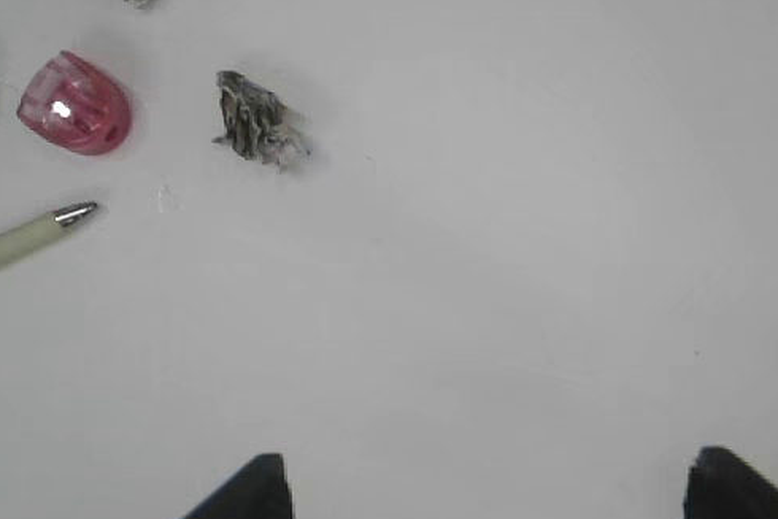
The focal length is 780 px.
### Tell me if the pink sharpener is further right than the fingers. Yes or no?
No

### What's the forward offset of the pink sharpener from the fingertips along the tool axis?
246 millimeters

